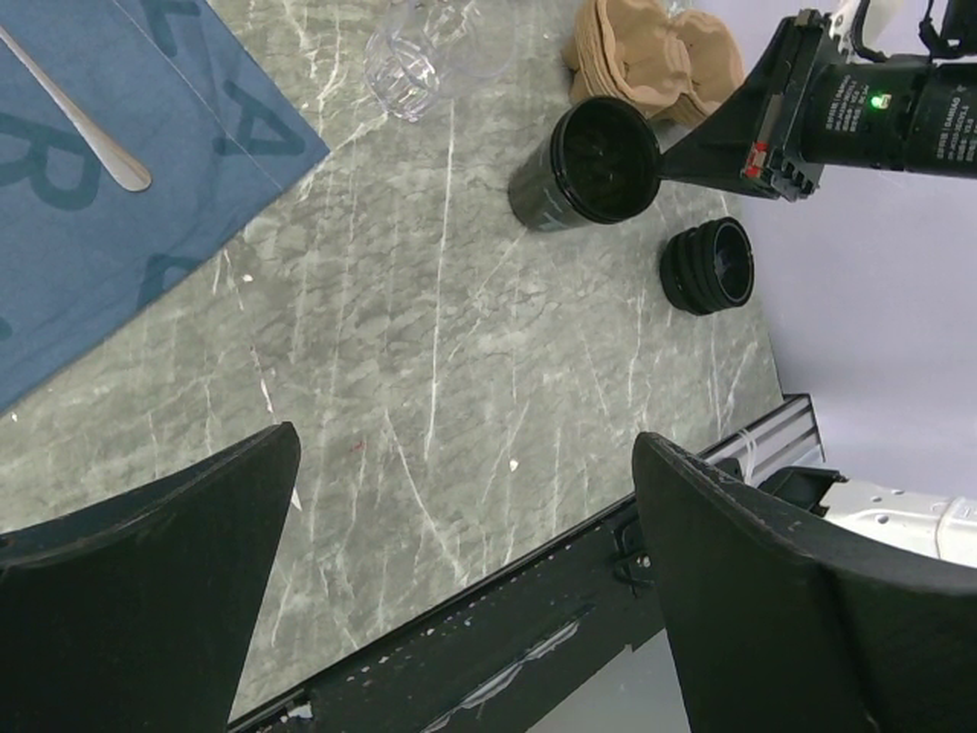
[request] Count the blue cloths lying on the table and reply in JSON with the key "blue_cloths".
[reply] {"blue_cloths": 1}
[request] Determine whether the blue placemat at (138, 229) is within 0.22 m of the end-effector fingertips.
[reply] No.
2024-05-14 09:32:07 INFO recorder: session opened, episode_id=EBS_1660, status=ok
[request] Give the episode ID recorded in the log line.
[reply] EBS_1660
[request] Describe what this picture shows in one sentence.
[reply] A wrist or gripper camera looks down at a grey marble-patterned table with a blue cloth bearing large letters, a metal utensil, clear plastic cups, black round containers and a brown molded carrier, while a black robotic gripper reaches in from the upper right.
